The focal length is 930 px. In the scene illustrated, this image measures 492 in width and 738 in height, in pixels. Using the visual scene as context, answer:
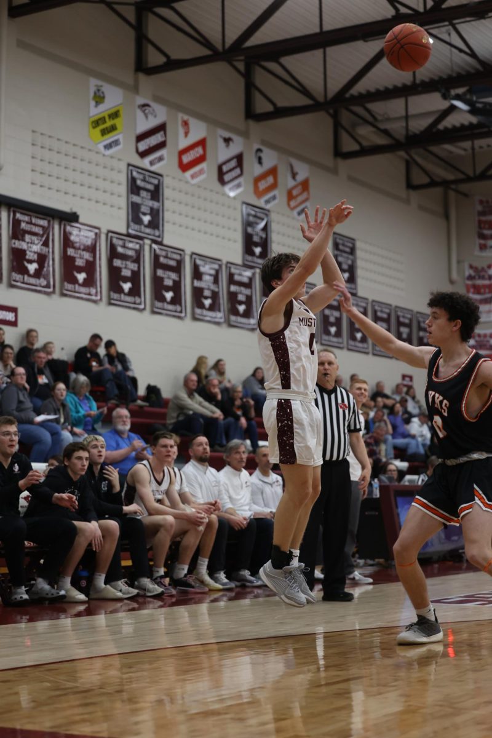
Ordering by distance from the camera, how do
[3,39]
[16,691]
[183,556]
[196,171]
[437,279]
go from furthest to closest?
1. [437,279]
2. [196,171]
3. [3,39]
4. [183,556]
5. [16,691]

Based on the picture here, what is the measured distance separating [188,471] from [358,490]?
1.75 meters

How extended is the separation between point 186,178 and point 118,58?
242 centimetres

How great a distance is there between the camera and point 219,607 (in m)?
6.60

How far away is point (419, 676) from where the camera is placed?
3.66 m

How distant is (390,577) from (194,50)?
11.4 meters

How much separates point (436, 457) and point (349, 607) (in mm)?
9112

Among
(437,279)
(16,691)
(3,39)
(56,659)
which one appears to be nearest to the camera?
(16,691)

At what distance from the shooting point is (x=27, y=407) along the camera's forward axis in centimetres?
1164

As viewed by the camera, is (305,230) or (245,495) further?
(245,495)

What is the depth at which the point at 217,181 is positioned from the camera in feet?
58.0

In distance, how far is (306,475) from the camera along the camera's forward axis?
5.39m

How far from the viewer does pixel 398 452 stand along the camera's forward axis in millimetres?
18188

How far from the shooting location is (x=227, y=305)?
1769cm

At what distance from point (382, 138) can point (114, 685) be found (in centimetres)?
2031

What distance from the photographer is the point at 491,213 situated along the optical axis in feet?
81.3

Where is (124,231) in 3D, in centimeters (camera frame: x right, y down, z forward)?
(-206, -233, 1569)

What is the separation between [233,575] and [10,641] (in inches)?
174

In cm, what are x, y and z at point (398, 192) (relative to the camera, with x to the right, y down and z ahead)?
(384, -445, 2328)

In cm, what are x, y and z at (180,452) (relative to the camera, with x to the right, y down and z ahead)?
(-100, 128, 1412)

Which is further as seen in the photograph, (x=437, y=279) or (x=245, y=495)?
(x=437, y=279)

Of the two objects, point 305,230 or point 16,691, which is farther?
point 305,230

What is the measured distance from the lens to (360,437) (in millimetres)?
7867
